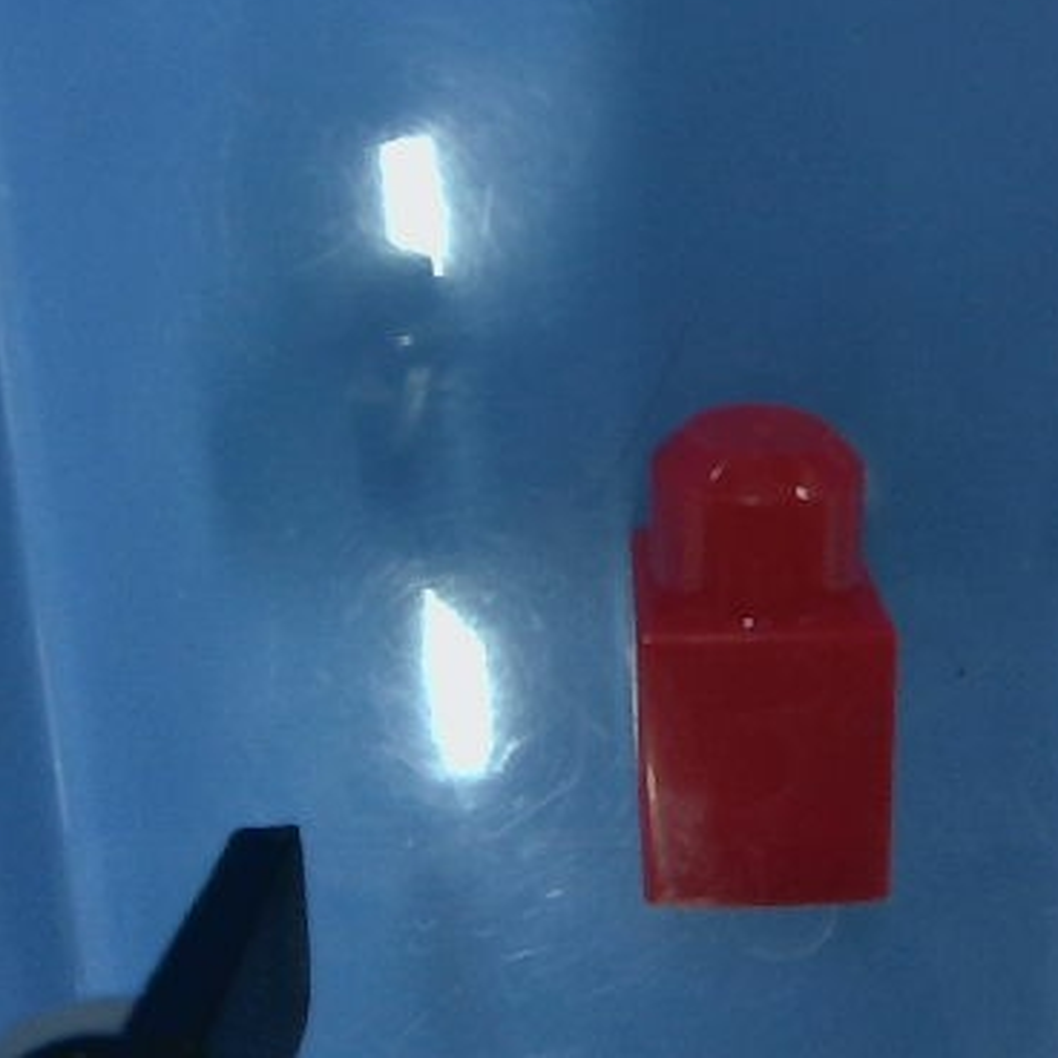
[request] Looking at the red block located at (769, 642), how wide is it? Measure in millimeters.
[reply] 30
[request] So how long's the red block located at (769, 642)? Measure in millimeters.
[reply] 62
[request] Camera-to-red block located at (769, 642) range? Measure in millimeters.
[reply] 158
